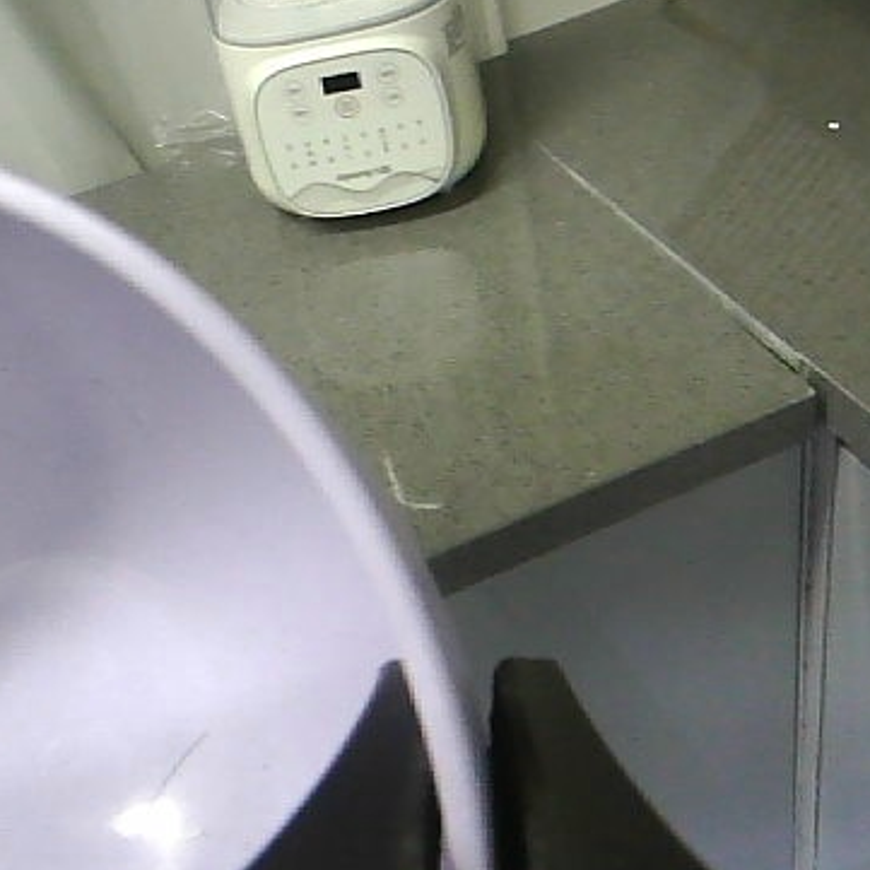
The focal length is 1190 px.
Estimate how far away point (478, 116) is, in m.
0.990
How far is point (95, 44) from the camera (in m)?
1.077
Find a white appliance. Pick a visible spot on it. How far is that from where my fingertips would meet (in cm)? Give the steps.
Where the fingertips would meet: pixel (467, 743), depth ≈ 12.0 cm
White appliance: pixel (338, 15), depth ≈ 90.4 cm
Forward = object depth - fingertip depth = 90.4 - 12.0 = 78.4 cm
Right of the fingertips ≈ -9.6 cm
Down from the fingertips ≈ -35.3 cm
Total distance = sqrt(forward^2 + right^2 + down^2) = sqrt(78.4^2 + (-9.6)^2 + (-35.3)^2) = 86.5 cm
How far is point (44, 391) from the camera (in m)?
0.153
